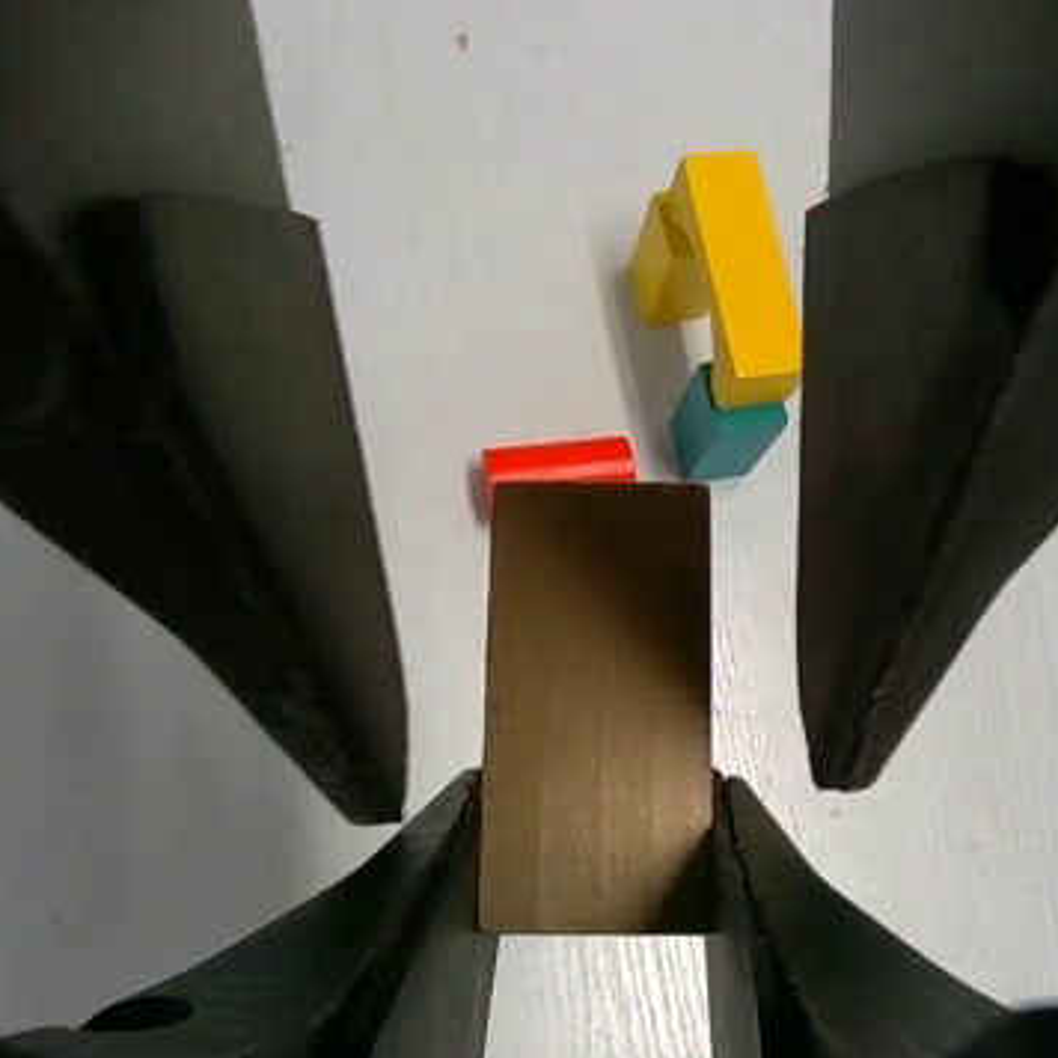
Prompt: How wide do my fingers need to spread to hold the plain tan wooden block at [598, 783] in m?
Response: 0.024

Prompt: need distance the teal cube at [717, 441] to the plain tan wooden block at [598, 783]
Give it in m.
Response: 0.275

Prompt: What is the distance between the camera and the yellow block at [717, 194] in m?
Response: 0.359

Prompt: How big is the plain tan wooden block at [598, 783] along its longest side in m?
Response: 0.050

